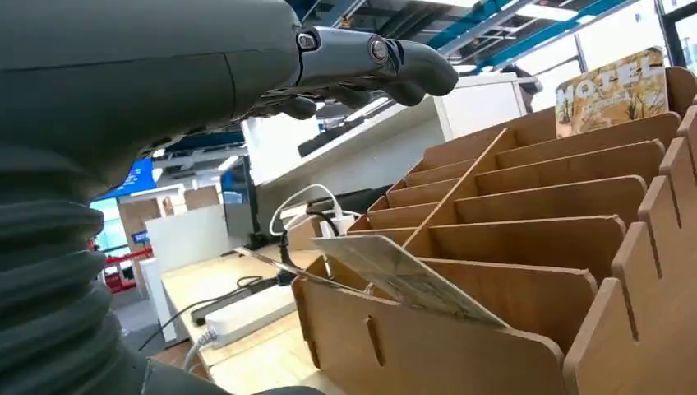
Estimate how far from the lens the spot at pixel <673, 333> is. No need to be exact. Tell me briefly.
Answer: 11 cm, roughly.
Tell me the distance between the camera and the spot at pixel <487, 218>. No need to be exact. Tell me briefly.
Answer: Somewhere near 18 cm.
i need the depth for the spot at pixel <677, 211>
No need to be exact. Answer in a sentence.
Answer: Its depth is about 12 cm.
Depth ordering question: the spot at pixel <593, 374> in front of the spot at pixel <547, 318> relative to the camera? Return a boolean.
Answer: True
Range to the spot at pixel <601, 347>? No need to be exact. Answer in a sentence.
Answer: The depth is 9 cm.
I'd like the distance from the camera to the spot at pixel <529, 375>. No need to be exact. Tell me briefly.
Answer: Depth: 9 cm.
Give an estimate of the distance between the spot at pixel <487, 218> and the spot at pixel <677, 211>. No need to be exact. Tell me briefly.
Answer: Just about 8 cm.
